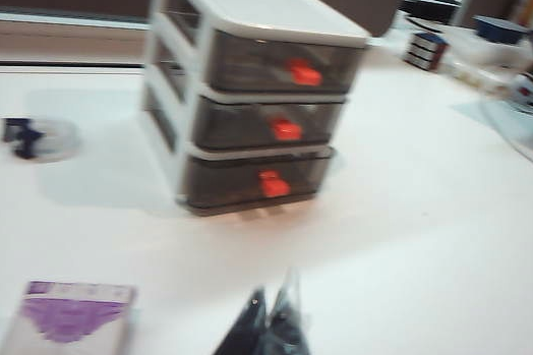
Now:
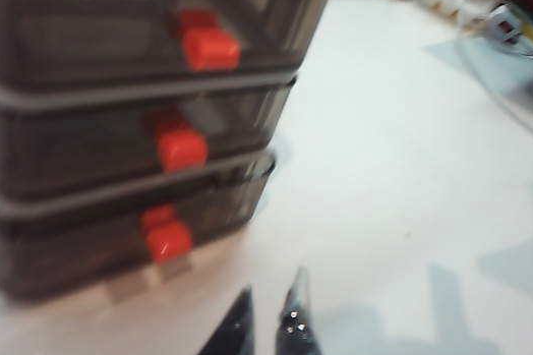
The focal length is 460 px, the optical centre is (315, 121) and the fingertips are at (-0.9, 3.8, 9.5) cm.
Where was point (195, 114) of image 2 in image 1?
[291, 118]
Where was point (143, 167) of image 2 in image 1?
[264, 143]
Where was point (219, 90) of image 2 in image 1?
[304, 103]
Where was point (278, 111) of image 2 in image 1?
[334, 120]
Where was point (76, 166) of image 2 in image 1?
[233, 135]
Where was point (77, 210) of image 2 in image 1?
[230, 161]
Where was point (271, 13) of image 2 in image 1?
[331, 66]
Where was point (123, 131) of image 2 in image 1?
[257, 120]
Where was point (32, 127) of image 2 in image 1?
[217, 112]
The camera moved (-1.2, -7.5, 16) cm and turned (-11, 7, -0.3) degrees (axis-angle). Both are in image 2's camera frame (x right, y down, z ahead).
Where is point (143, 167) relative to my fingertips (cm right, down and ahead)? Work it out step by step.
Same point in image 1: (264, 143)
Lens distortion: small
Without the rotation = (264, 143) rotated by (11, -7, 0.3) degrees = (205, 53)
Disparity in y = 53 - 167 = -114 px
Pixels from centre = 53 - 121 = -68 px
Depth = (focal length × move down - pixels from centre × move ahead) / disparity = (460 × (-7.5) - (-68) × 16) / (-114) = (-3450 - (-1088)) / (-114) = -2362 / (-114) = 20.7 cm
Right of the camera = (x - centre x) × depth / focal length = (143 - 315) × 20.7 / 460 = -7.7 cm
Down from the camera = (y - centre y) × depth / focal length = (167 - 121) × 20.7 / 460 = 2.1 cm
From the fingertips = (right, down, depth) - fingertips = (-7.7, 2.1, 20.7) - (-0.9, 3.8, 9.5) = (-6.8, -1.7, 11.2) cm
If I closed now, would that point be between the fingertips? no
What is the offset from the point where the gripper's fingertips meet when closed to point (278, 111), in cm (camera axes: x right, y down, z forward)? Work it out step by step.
Same point in image 1: (334, 120)
Lens distortion: small
Without the rotation = (334, 120) rotated by (11, -7, 0.3) degrees = (278, 30)
Disparity in y = 30 - 111 = -81 px
Pixels from centre = 30 - 121 = -91 px
Depth = (focal length × move down - pixels from centre × move ahead) / disparity = (460 × (-7.5) - (-91) × 16) / (-81) = (-3450 - (-1456)) / (-81) = -1994 / (-81) = 24.6 cm
Right of the camera = (x - centre x) × depth / focal length = (278 - 315) × 24.6 / 460 = -2.0 cm
Down from the camera = (y - centre y) × depth / focal length = (111 - 121) × 24.6 / 460 = -0.5 cm
From the fingertips = (right, down, depth) - fingertips = (-2.0, -0.5, 24.6) - (-0.9, 3.8, 9.5) = (-1.1, -4.3, 15.1) cm
If I closed now, would that point be between the fingertips? no
